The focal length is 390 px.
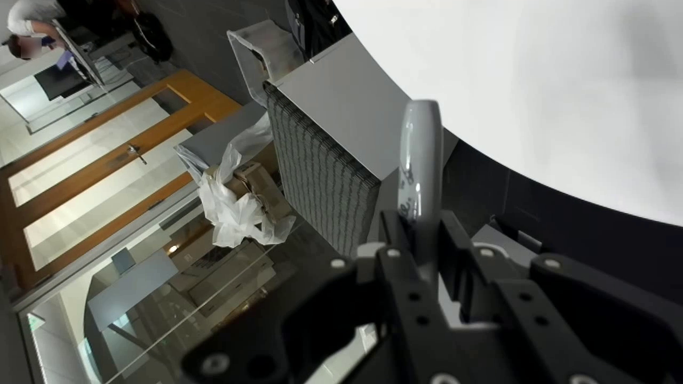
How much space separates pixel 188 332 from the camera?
4075 mm

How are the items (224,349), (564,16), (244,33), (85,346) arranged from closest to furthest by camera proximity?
(224,349) → (564,16) → (244,33) → (85,346)

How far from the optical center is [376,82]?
1.248m

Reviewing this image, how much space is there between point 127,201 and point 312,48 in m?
2.630

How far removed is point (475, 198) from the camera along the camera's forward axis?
1.740 meters

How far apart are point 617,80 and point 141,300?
9.169 ft

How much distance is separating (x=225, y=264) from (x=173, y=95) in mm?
1926

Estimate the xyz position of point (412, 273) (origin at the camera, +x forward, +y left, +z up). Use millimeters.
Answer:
(116, -20, -24)

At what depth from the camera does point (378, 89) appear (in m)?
1.237

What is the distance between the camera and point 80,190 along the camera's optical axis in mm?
3361

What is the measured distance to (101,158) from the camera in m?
3.542

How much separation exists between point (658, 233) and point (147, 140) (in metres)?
3.773

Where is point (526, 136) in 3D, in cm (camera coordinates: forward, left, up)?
(34.6, -15.9, 5.0)

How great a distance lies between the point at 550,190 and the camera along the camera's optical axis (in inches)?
54.06

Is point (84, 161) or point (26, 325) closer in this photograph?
point (26, 325)

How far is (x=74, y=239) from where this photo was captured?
10.581ft

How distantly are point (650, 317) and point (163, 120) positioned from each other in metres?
4.168

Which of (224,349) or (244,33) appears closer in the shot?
(224,349)

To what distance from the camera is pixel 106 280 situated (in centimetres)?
293.3

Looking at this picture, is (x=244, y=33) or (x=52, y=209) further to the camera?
(x=52, y=209)

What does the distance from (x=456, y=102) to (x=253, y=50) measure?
1.965m

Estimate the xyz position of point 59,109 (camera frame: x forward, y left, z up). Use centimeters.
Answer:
(461.4, 335.2, 97.5)

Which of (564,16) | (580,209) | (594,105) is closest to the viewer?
(564,16)
